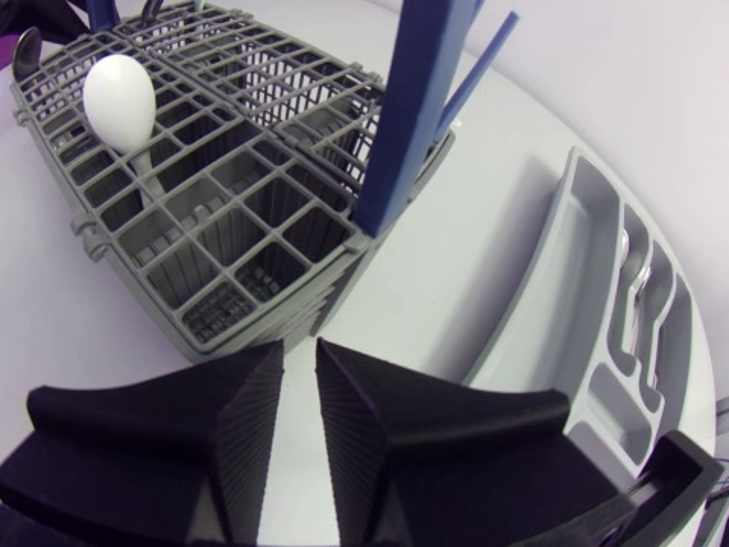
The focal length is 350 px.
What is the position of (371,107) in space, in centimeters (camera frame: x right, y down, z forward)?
(0.5, -7.8, 14.9)

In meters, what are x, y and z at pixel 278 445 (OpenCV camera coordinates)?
(-0.046, 0.101, 0.178)

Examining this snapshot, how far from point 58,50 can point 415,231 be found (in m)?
0.294

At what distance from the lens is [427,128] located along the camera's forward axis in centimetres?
9.5

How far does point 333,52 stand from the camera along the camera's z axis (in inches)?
15.26

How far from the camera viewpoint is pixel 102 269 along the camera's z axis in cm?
18.7

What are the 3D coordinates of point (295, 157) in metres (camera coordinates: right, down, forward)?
(-0.024, -0.042, 0.117)

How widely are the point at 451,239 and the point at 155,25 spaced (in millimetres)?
276

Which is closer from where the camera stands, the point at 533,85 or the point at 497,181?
the point at 497,181

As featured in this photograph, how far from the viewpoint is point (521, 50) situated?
1.538 ft

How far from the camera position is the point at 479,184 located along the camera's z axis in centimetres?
33.2

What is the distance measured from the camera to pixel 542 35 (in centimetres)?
42.4

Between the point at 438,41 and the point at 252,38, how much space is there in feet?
0.453

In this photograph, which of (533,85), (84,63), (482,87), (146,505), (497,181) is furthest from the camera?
(533,85)

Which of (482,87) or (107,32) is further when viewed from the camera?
(482,87)

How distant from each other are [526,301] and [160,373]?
0.789 feet

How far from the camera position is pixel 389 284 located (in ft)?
0.814

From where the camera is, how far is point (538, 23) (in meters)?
0.413

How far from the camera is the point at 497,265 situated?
0.289 metres

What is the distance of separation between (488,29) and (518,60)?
75mm

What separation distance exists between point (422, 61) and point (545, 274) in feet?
0.938

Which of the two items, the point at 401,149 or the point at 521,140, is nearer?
the point at 401,149

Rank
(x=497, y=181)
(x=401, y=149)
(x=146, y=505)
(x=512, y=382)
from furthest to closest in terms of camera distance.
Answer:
(x=497, y=181) → (x=512, y=382) → (x=401, y=149) → (x=146, y=505)
